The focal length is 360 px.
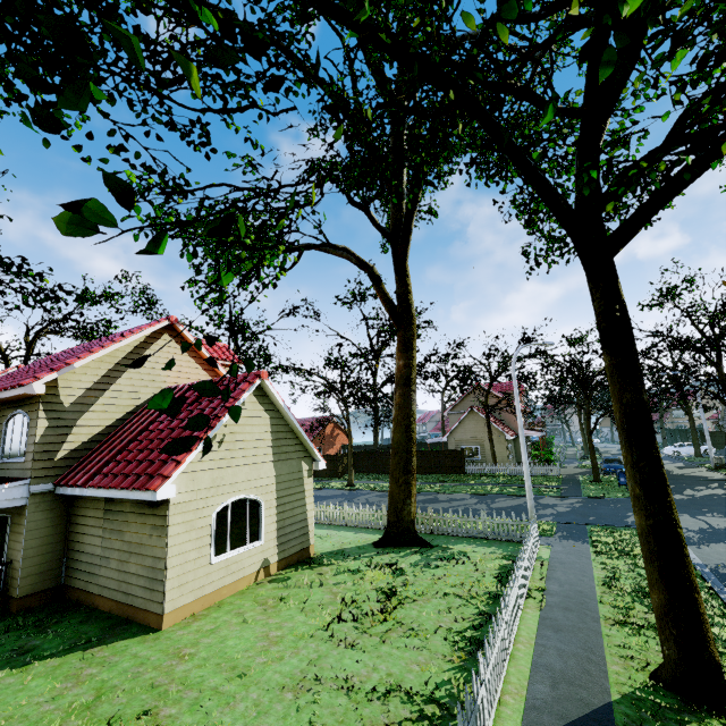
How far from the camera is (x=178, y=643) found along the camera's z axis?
318 inches

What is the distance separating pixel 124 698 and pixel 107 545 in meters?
4.90

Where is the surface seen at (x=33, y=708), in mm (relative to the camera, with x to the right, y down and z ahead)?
(-5759, 6036, 6344)

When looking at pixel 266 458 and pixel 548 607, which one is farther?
pixel 266 458

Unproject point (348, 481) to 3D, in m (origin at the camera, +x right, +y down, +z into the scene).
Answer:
(-1.26, 10.56, 32.34)

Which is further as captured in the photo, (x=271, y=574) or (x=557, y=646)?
(x=271, y=574)

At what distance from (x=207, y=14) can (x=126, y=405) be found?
14.3 meters

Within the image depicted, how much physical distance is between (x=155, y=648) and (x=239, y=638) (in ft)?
5.83

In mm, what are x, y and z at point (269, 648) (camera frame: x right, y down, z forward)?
(-1989, 6063, 7715)

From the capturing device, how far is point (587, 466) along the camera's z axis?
36.4m

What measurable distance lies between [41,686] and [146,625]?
2.24 metres

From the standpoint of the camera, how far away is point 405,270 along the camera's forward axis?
16.6 metres

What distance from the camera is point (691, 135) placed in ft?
14.2

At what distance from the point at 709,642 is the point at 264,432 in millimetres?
11415

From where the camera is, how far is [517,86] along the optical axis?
9312 millimetres

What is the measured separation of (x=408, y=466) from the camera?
14828 millimetres

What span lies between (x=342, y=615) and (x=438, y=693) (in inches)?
131

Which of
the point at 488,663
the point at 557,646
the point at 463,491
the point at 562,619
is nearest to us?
the point at 488,663

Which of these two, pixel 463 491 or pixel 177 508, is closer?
pixel 177 508

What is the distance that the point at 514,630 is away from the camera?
7871 mm

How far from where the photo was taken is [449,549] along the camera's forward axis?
13688mm

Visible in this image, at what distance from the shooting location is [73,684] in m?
6.91

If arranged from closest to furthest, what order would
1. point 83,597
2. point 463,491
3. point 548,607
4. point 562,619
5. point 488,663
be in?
point 488,663 → point 562,619 → point 548,607 → point 83,597 → point 463,491
